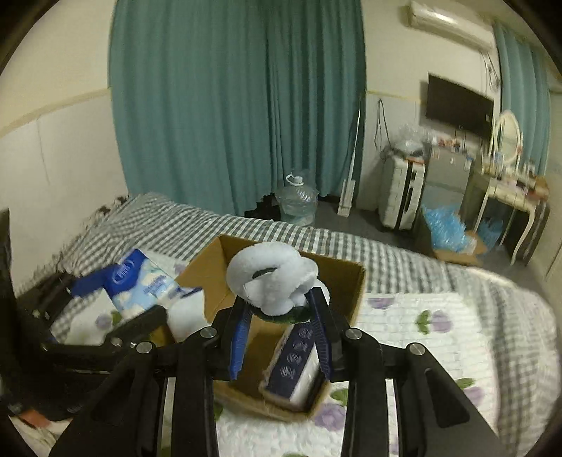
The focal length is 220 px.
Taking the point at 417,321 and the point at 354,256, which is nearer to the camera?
the point at 417,321

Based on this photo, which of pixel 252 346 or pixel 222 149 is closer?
pixel 252 346

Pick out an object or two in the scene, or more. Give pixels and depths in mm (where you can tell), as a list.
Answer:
- green band (291, 317)
- dark blue patterned pack (295, 362): 183 mm
- box (207, 274): 313 mm

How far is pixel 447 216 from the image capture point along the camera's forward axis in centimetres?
113.7

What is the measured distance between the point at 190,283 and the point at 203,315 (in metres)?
0.060

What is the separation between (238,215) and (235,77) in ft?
3.691

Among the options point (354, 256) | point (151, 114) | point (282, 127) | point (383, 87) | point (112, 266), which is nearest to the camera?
point (112, 266)

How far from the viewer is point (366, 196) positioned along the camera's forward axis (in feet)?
6.503

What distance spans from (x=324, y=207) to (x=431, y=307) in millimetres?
1859

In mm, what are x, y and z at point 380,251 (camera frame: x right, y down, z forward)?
(207, 32, 415)

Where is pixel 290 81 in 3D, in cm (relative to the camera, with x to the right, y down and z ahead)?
(9.4, -146.1, 166.9)

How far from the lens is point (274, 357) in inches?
7.72

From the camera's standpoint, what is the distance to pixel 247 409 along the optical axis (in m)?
0.206

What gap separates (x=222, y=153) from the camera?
1.397 meters

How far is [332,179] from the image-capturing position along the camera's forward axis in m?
2.100

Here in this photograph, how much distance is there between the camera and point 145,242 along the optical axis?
18.10 inches

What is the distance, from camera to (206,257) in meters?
0.304

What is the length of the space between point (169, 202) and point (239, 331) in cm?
72.7
